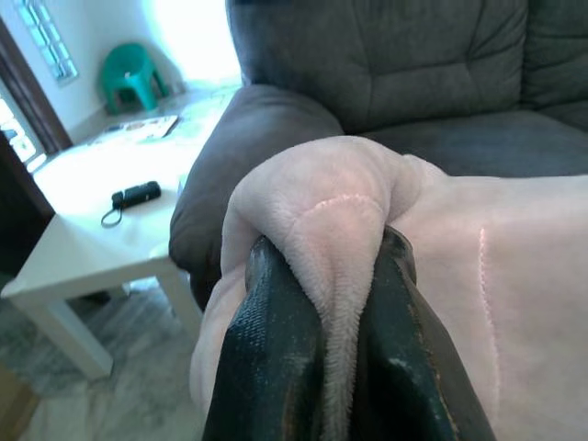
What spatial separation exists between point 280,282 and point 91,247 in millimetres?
918

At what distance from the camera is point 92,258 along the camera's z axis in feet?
2.69

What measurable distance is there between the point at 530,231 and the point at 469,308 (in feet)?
0.10

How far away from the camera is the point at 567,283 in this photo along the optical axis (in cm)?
9.2

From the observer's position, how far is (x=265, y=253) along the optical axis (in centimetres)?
7.4

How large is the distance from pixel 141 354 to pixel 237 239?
1072 mm

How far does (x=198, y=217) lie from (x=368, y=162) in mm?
396

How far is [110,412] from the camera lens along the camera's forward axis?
894 millimetres

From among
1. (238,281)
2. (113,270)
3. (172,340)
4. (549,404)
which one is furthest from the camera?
(172,340)

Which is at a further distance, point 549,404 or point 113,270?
point 113,270

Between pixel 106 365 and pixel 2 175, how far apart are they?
0.55 m

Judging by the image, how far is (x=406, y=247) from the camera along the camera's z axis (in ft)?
0.26

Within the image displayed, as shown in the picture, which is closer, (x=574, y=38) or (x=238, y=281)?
(x=238, y=281)

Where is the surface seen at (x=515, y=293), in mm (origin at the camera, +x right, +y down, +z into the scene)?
(57, 20, 94)

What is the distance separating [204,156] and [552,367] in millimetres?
555

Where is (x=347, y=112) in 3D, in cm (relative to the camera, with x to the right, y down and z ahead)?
(12.5, -24.7, 87.9)

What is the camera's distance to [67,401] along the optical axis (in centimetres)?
93.8

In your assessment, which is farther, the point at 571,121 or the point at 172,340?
the point at 172,340

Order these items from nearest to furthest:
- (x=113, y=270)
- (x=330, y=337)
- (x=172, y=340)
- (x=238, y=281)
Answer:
(x=330, y=337) → (x=238, y=281) → (x=113, y=270) → (x=172, y=340)

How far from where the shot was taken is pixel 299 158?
0.261 feet

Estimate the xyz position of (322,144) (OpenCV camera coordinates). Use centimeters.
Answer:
(0.6, -1.6, 8.5)

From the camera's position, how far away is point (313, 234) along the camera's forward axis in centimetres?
6.5

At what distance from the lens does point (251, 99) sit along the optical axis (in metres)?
0.81
